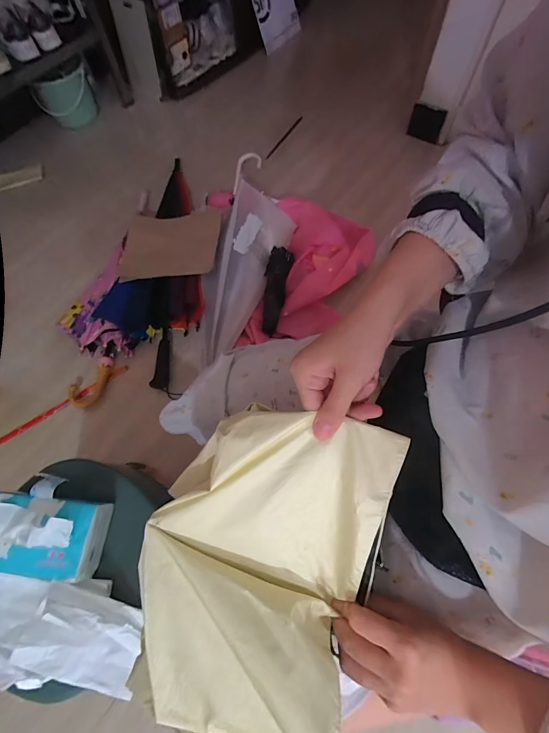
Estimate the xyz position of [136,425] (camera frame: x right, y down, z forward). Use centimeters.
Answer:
(-32.8, 14.1, 81.7)

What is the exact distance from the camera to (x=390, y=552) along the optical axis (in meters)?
0.348

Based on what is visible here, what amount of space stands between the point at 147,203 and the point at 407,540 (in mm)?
1113

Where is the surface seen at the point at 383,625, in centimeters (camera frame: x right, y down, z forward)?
(8.7, 20.7, 27.5)

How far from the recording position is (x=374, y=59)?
3.630 feet

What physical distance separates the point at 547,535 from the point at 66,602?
1.547ft

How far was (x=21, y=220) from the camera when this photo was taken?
1.006 metres

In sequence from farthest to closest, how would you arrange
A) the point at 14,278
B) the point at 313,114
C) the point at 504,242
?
the point at 313,114 > the point at 14,278 > the point at 504,242

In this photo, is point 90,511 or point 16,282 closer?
point 90,511

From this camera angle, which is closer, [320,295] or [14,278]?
[320,295]

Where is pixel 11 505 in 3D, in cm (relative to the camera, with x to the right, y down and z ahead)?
(-32.5, 17.1, 42.5)

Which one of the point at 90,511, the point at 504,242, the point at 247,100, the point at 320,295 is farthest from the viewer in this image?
the point at 247,100

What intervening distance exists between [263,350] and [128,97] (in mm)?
1352

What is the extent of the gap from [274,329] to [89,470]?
53.1 cm

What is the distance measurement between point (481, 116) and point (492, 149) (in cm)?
3.5

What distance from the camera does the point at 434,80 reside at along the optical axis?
0.978m

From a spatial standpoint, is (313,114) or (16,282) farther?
(313,114)

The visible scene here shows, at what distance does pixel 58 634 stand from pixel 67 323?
0.707 metres

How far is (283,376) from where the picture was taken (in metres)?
0.462

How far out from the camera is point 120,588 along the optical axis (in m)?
0.435

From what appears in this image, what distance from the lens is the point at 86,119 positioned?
4.065 feet

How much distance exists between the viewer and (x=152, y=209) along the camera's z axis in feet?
3.508

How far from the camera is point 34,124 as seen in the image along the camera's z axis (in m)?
1.219
